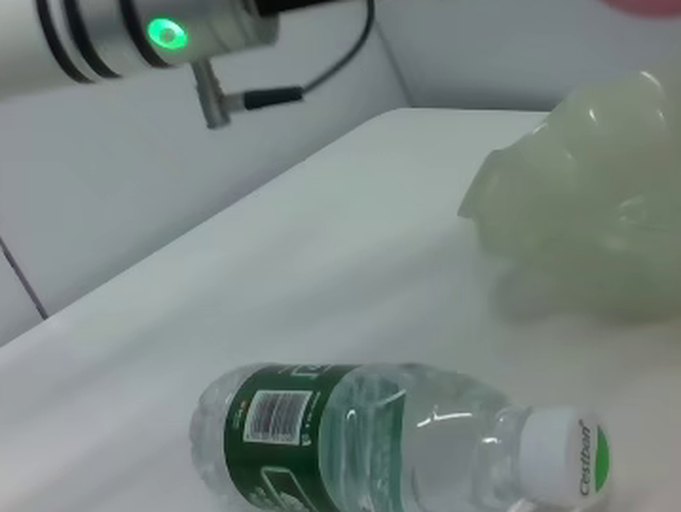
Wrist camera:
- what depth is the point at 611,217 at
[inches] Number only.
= 23.8
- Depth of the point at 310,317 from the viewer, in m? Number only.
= 0.668
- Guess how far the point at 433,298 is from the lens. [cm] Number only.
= 61.7
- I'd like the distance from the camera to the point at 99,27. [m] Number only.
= 0.453
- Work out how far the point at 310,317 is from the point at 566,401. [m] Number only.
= 0.223
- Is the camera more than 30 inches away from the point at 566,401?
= No
